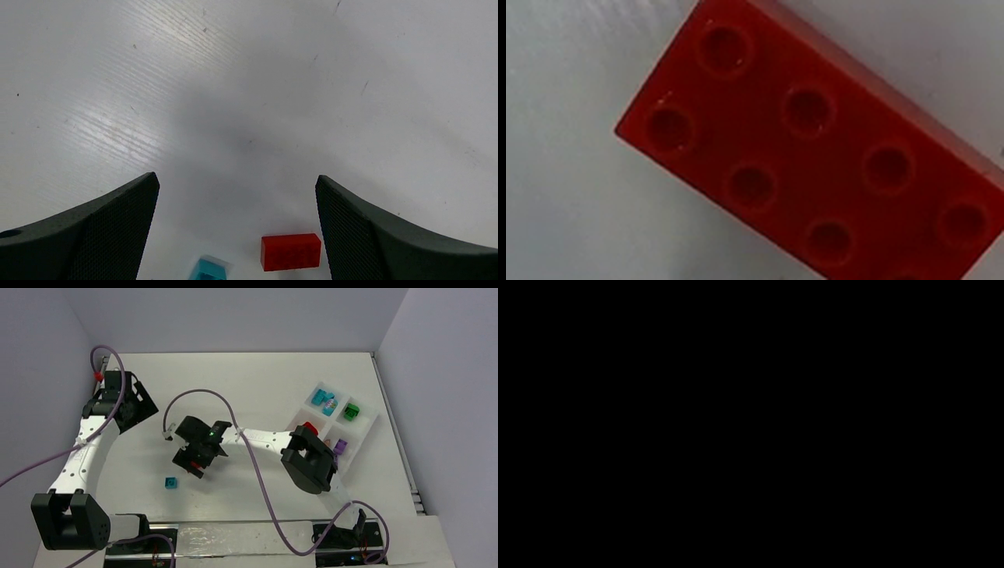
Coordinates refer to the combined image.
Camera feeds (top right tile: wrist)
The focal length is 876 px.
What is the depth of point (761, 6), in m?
0.14
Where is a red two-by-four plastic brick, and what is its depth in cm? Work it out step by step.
Position in the image: (818, 181)
Endpoints: (669, 47), (978, 259)
Size in the image = sqrt((978 - 669)^2 + (259 - 47)^2) = 375 px
Actual size ≈ 6.2 cm
Depth = focal length * actual size / size in the image = 876 * 6.2 / 375 = 14.5 cm
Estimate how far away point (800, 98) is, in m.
0.14
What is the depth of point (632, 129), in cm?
14.1
